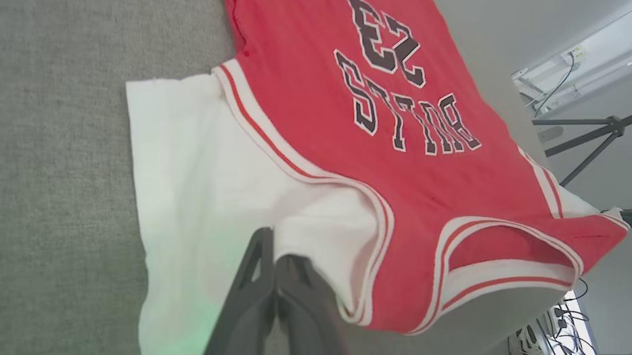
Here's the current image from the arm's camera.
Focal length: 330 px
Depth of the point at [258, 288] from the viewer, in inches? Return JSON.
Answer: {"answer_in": 3.0}
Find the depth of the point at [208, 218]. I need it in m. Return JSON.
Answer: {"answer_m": 0.146}
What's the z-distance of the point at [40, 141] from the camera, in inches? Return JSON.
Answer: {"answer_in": 4.8}
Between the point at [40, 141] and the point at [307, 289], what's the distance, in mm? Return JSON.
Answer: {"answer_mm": 123}
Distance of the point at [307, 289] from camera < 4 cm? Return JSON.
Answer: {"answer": false}
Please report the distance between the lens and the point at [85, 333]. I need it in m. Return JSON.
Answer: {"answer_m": 0.118}
